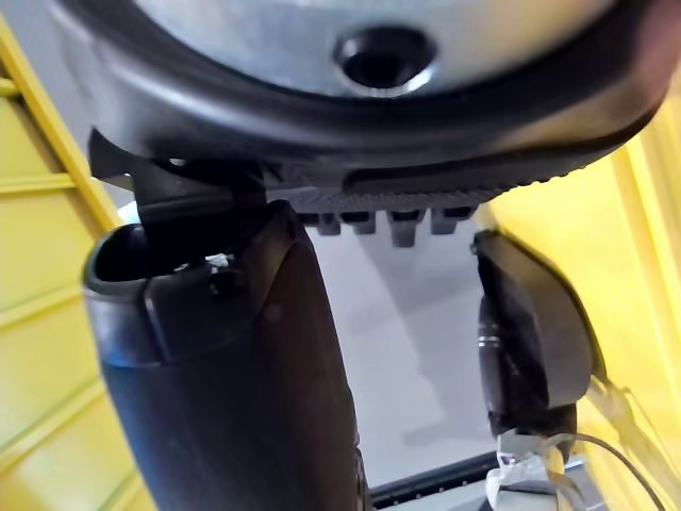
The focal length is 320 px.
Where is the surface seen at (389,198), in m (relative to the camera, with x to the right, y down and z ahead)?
(0.010, -0.015, 0.075)

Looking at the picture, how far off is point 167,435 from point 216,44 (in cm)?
6.3

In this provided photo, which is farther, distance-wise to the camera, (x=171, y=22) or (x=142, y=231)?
(x=142, y=231)

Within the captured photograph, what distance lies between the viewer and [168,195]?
0.062m

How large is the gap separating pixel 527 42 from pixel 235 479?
8.6 cm

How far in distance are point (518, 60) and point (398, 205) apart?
41 mm

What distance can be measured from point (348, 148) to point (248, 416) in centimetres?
5.0

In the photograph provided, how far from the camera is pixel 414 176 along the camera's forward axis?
61 mm

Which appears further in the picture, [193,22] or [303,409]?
[303,409]

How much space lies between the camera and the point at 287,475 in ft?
0.215

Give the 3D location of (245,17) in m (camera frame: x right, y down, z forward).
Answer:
(-0.013, -0.030, 0.040)

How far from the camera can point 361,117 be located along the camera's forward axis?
50 millimetres

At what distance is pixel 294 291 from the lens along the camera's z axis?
0.218 feet

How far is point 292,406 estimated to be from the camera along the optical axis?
2.54 inches

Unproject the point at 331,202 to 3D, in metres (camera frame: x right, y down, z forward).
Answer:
(-0.004, -0.015, 0.083)

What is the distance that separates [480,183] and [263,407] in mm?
60

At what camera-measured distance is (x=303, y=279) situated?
70 mm

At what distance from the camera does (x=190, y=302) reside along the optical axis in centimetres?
5.2

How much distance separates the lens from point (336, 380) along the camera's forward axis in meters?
0.081
